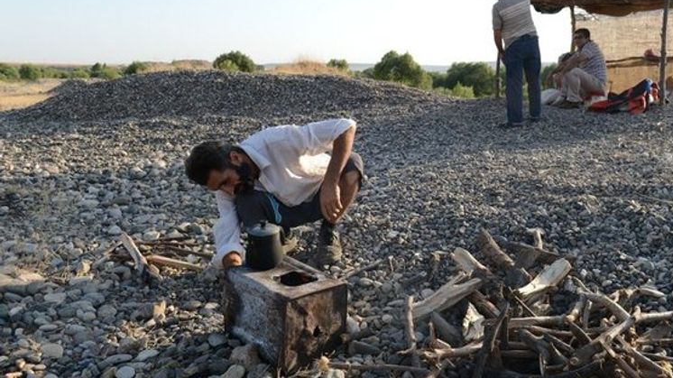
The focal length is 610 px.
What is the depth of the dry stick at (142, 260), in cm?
335.2
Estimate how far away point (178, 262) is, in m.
3.387
